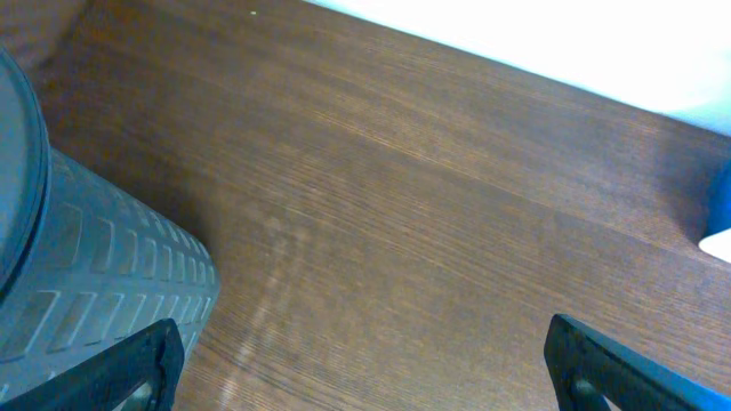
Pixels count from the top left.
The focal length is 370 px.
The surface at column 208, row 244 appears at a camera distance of 393mm.
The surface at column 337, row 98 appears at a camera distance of 434mm.
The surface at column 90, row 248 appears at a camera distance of 172mm.
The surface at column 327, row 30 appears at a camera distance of 460mm.
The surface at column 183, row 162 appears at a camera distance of 419mm.
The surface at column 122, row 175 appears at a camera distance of 418mm.
